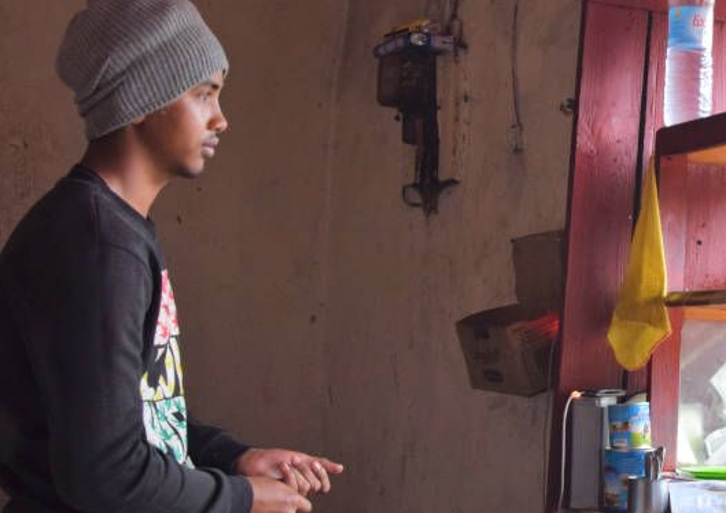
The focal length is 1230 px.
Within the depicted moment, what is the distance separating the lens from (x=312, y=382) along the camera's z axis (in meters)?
5.11

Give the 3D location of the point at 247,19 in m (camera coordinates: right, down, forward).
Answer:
(-0.46, -0.95, 5.01)

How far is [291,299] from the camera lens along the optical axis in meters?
5.10

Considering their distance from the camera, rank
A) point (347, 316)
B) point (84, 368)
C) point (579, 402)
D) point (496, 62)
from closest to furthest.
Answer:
point (84, 368) < point (579, 402) < point (496, 62) < point (347, 316)

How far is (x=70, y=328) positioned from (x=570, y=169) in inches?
76.4

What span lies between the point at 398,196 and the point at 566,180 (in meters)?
1.02

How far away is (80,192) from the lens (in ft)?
5.84

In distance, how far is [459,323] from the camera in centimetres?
400

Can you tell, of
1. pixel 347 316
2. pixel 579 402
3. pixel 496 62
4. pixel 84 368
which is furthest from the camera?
pixel 347 316

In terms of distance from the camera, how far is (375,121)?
486cm

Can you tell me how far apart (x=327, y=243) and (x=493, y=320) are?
1.42 m

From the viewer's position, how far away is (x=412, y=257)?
4561 mm

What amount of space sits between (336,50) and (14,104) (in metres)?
1.34

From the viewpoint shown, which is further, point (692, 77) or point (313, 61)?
point (313, 61)

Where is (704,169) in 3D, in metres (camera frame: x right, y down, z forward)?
(0.95, -0.24, 3.38)

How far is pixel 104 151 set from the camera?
192cm

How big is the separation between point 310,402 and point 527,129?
5.57 ft

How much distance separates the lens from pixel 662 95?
3391 mm

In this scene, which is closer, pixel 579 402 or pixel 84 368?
pixel 84 368

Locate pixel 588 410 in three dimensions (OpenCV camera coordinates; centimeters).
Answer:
(58, 40, 314)

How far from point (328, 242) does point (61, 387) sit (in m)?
3.51

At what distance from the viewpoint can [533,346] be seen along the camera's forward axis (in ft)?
12.1

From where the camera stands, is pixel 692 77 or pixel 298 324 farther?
pixel 298 324
